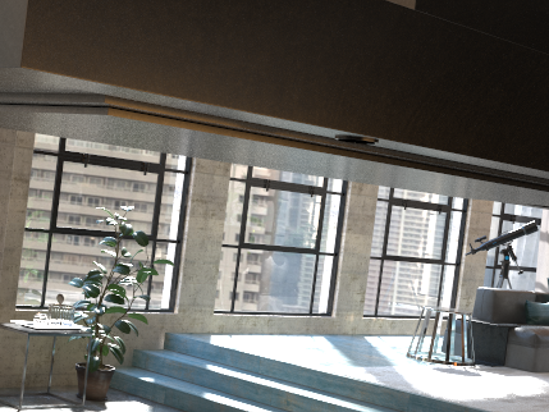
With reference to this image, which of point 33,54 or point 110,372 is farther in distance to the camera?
point 110,372

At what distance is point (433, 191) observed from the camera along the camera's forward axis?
150 cm

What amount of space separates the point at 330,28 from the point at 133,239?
29.9ft

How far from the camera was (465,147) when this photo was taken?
85 cm

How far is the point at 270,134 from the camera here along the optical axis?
823 millimetres

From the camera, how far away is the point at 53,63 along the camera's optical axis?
1.87 ft

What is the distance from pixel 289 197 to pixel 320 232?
61 centimetres

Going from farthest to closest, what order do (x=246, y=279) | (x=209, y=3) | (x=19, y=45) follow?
1. (x=246, y=279)
2. (x=209, y=3)
3. (x=19, y=45)

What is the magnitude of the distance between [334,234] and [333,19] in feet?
36.4

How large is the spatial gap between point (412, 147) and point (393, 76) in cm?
7

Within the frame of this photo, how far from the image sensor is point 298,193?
1132 cm

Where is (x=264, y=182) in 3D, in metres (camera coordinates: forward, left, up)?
(10.92, 0.10, 0.23)

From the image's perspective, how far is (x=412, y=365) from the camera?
32.8ft

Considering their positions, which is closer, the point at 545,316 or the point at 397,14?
the point at 397,14

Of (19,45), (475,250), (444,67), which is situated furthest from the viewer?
(475,250)

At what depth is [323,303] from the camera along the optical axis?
11.8 meters

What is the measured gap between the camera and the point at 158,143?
1039mm

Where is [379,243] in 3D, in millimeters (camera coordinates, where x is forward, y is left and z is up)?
(12366, -1109, -406)

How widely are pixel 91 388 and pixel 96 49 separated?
330 inches

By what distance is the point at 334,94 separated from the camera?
0.74 meters

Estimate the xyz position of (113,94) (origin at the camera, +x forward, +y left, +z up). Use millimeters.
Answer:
(651, 93, 65)

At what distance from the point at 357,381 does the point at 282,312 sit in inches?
107

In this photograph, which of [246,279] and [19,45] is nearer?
[19,45]
